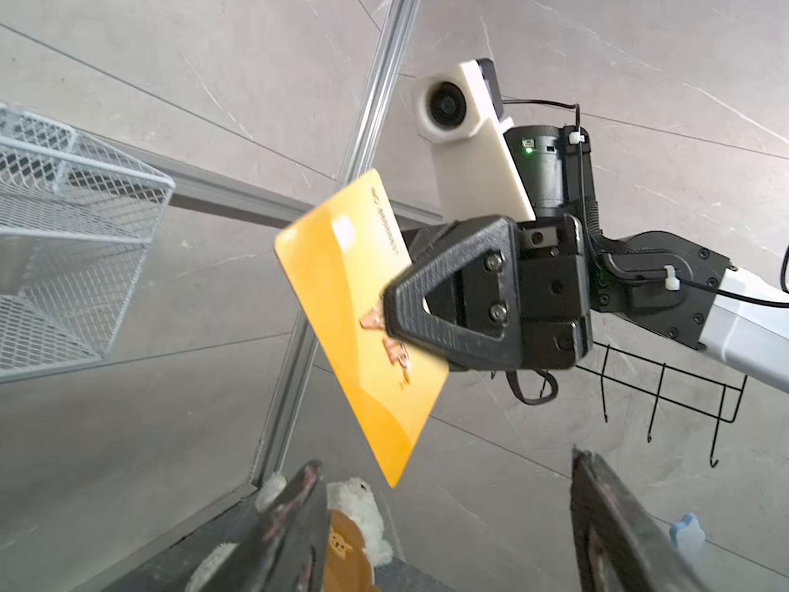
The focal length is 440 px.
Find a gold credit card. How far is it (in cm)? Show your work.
Position in the image: (344, 255)
Edges: (322, 204), (426, 419)
Size in the image = √((426 − 322)² + (419 − 204)²) = 239 px
True size ≈ 7.9 cm
Depth = focal length × true size ÷ size in the image = 440 × 7.9 ÷ 239 = 14.5 cm
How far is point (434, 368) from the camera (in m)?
0.164
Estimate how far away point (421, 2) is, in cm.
79.6
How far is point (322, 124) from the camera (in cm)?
66.5
